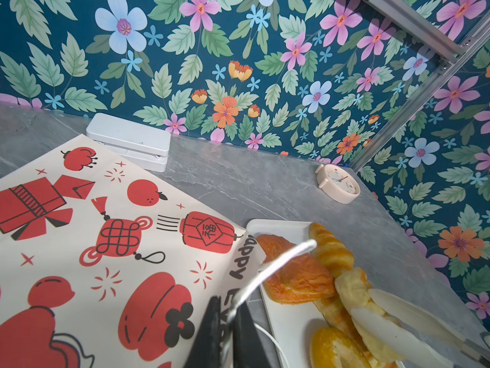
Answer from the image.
**Question:** To push the red-and-white paper bag near (71, 241) off the nearer of the photo's left and right edges, which side of it do I poke, left or right?
1) left
2) right
**Answer:** 2)

**Question:** Rotate the picture 90 degrees anticlockwise: which edge, bottom or top, is the red-and-white paper bag near (71, 241) now closer to?
1) bottom
2) top
**Answer:** 1)

